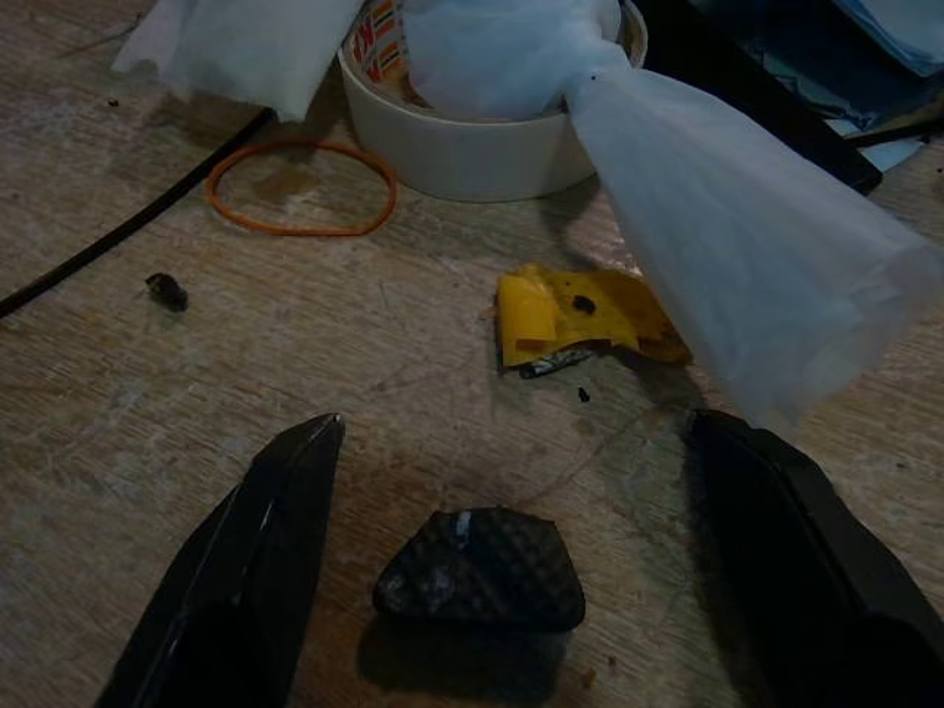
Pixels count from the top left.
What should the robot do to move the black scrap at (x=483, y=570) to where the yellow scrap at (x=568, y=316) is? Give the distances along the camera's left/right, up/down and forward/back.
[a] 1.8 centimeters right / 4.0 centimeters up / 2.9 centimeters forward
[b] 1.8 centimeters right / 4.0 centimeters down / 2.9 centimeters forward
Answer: a
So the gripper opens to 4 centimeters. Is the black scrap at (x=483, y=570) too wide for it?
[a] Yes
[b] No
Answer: b
